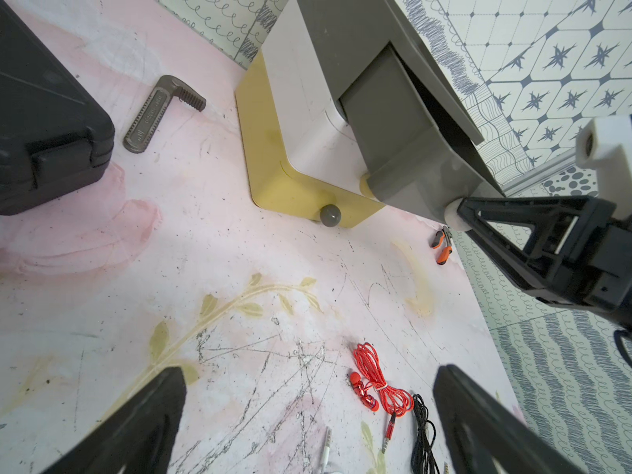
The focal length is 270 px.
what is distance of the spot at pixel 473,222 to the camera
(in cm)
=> Approx. 23.0 cm
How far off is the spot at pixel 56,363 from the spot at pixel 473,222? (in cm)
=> Approx. 30.9 cm
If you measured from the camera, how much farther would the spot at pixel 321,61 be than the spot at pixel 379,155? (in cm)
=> Approx. 5.1 cm
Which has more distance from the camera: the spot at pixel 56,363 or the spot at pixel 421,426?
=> The spot at pixel 421,426
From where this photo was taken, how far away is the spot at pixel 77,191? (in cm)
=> Approx. 19.9 cm
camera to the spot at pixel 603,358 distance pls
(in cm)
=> Approx. 60.7 cm
